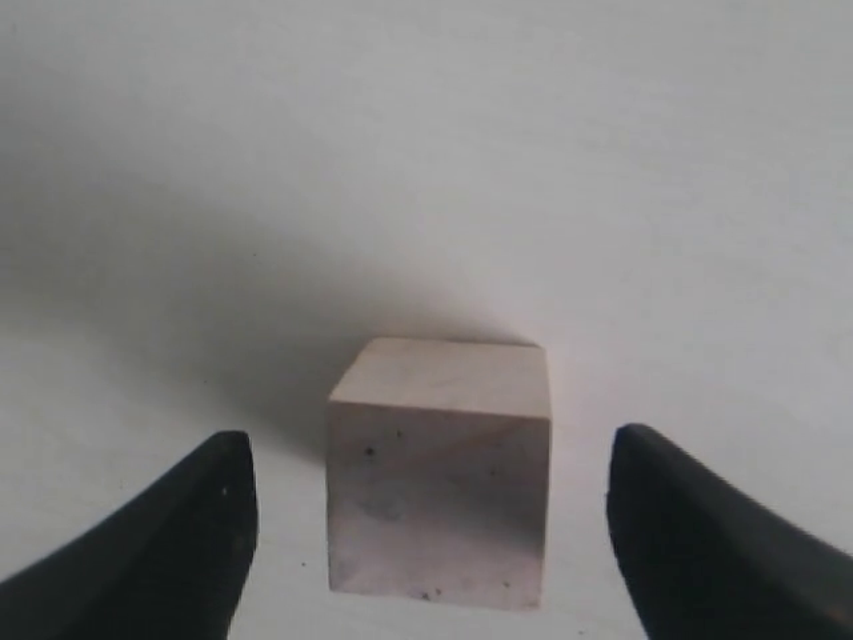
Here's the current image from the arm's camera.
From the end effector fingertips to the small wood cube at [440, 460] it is 0.3 inches.
